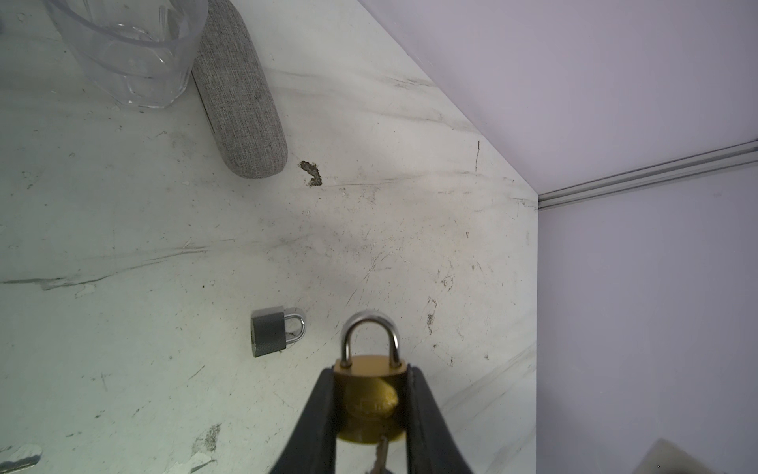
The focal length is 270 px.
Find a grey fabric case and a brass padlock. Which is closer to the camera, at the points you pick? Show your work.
Grey fabric case: pixel (227, 71), depth ≈ 23.0 cm
Brass padlock: pixel (369, 377), depth ≈ 7.4 cm
Comparison: 7.4 < 23.0
Answer: brass padlock
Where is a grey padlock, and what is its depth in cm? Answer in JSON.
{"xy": [269, 338], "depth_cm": 24.2}
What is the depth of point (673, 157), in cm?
54.2
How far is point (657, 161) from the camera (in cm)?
55.7
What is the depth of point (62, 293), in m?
0.180
